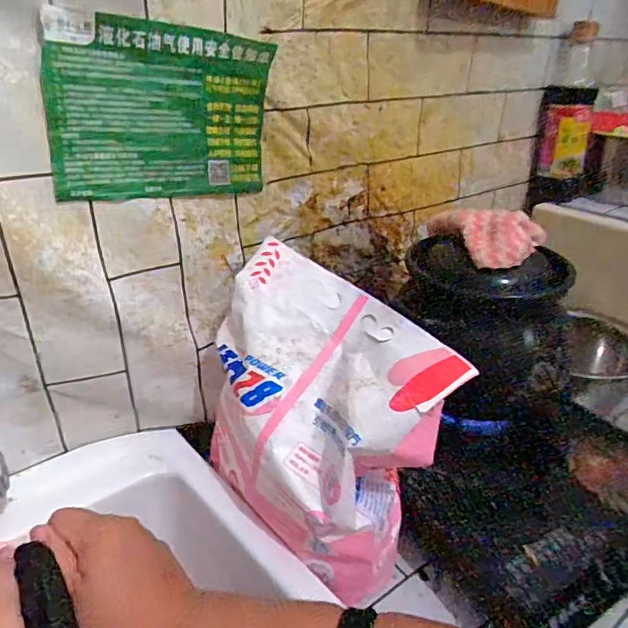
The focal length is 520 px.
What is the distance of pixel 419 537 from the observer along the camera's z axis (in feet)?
1.72

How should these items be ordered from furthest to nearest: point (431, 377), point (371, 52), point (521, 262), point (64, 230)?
point (371, 52)
point (521, 262)
point (64, 230)
point (431, 377)

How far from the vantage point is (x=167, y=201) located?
1.624 ft

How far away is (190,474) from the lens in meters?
0.53

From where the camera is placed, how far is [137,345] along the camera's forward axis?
509 mm

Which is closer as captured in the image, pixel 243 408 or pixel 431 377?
pixel 431 377

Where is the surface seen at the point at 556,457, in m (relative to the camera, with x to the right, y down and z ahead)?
(0.233, 0.138, 0.497)

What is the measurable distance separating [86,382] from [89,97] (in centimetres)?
26.4

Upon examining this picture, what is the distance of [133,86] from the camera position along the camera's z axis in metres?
0.45

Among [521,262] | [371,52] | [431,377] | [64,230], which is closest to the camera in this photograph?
[431,377]

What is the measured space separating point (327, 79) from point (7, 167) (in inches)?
13.39

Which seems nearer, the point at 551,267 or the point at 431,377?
the point at 431,377

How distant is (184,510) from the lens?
1.678 feet

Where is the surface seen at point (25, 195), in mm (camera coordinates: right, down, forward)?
(-231, -95, 414)

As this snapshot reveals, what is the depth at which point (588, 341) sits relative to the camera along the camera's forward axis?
756 millimetres

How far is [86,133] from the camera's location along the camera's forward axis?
0.43m

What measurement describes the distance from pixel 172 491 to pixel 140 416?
90 millimetres

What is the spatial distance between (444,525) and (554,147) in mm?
631

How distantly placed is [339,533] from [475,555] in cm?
16.9

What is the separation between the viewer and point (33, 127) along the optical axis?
1.334 feet

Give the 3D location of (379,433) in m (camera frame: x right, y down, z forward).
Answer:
(0.048, 0.088, 0.380)

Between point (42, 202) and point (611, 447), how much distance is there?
587 mm

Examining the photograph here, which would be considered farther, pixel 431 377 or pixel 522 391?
pixel 522 391
